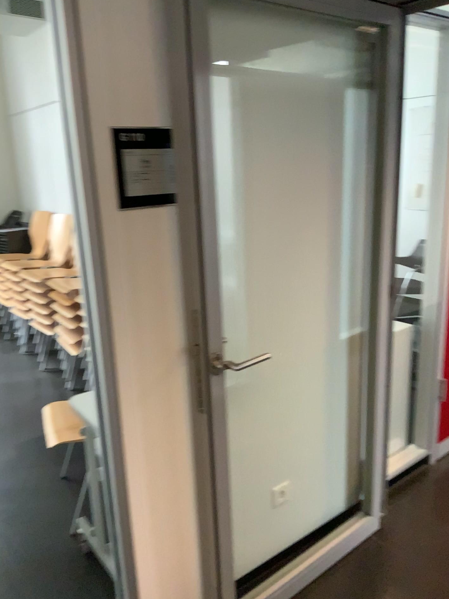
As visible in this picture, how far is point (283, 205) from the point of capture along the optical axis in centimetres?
177

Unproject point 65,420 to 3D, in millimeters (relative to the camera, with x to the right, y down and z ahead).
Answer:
(-739, 564, 2376)

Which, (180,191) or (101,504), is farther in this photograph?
(101,504)

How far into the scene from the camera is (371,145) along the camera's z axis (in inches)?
76.1

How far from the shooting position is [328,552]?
2084mm

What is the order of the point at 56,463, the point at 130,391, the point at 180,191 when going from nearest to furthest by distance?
the point at 180,191 < the point at 130,391 < the point at 56,463

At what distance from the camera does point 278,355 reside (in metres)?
1.90

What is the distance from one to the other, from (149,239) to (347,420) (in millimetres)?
1219

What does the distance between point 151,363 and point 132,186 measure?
1.71 feet

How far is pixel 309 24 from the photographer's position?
1.62 metres

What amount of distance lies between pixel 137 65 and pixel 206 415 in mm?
1012

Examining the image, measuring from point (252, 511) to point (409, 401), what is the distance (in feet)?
3.92

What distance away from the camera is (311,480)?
2.19 metres

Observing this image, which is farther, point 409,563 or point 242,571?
point 409,563

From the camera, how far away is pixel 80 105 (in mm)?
1297

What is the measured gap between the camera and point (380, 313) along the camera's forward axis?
2142 millimetres

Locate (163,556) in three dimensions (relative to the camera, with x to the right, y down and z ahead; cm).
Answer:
(-21, 87, 173)

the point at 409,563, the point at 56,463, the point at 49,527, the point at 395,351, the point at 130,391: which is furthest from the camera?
the point at 56,463

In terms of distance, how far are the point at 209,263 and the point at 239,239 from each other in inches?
8.2

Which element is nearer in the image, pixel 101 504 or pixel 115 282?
pixel 115 282

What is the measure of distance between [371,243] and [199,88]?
1003 millimetres

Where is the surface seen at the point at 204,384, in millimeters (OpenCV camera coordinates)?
(-62, 260, 1556)

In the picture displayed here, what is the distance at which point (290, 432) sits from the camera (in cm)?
204
